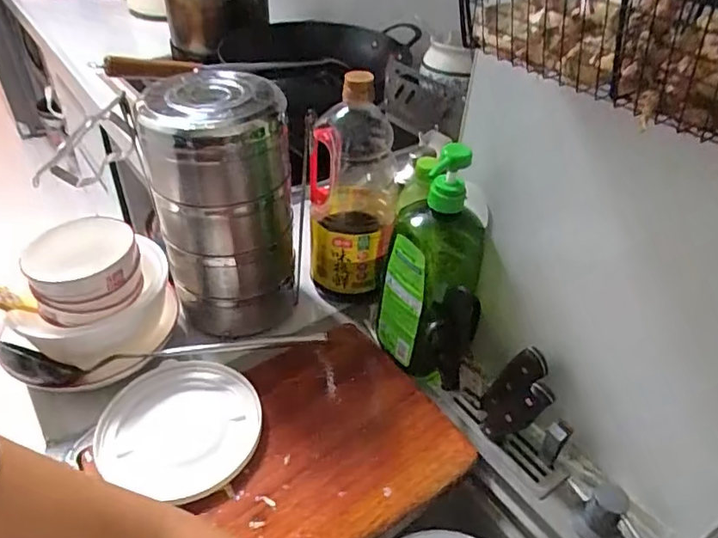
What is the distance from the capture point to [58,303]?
55.4 cm

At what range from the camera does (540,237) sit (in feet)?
2.234

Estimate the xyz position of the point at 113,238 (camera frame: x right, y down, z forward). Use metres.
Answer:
(-0.276, -0.034, 0.599)

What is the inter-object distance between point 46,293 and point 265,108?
0.295 meters

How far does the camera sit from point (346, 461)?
0.549 metres

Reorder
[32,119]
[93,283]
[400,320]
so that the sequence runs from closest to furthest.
1. [93,283]
2. [400,320]
3. [32,119]

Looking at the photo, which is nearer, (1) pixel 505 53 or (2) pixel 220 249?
(1) pixel 505 53

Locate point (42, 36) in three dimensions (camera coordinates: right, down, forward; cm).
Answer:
(-84.8, -62.4, 142.2)

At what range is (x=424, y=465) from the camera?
55.0cm

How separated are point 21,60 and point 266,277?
198.6 cm

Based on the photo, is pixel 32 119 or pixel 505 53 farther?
pixel 32 119

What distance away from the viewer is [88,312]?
0.566 m

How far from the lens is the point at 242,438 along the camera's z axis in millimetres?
560

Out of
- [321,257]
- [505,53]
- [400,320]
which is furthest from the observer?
[321,257]

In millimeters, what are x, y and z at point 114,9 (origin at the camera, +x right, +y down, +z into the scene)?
(-769, -819, 1672)

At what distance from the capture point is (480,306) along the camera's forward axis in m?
0.589

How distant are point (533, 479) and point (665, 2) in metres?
0.454

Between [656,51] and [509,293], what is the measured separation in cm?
33.3

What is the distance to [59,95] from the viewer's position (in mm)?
1807

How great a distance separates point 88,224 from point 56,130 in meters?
1.970

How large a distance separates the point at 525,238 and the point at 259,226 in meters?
0.338

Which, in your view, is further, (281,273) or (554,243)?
(554,243)

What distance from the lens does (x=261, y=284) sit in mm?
613
